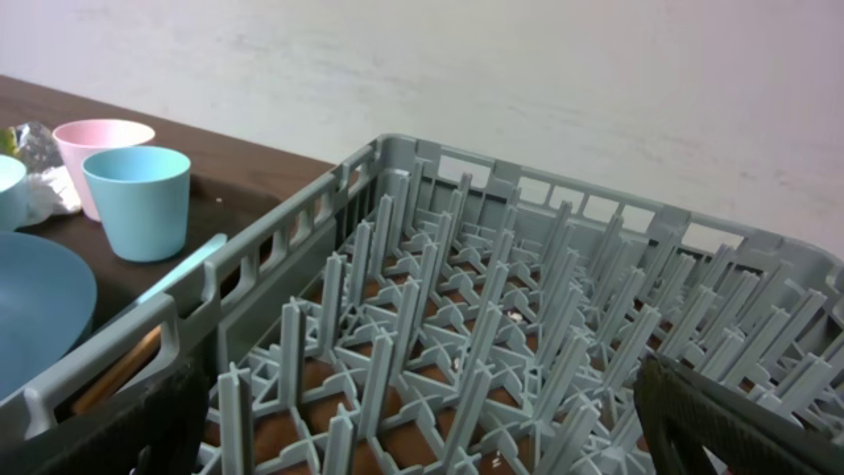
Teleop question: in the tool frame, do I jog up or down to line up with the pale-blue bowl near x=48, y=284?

down

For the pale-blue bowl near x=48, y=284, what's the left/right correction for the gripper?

left: 25.6 centimetres

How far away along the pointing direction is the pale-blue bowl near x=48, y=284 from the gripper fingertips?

about 17.8 centimetres

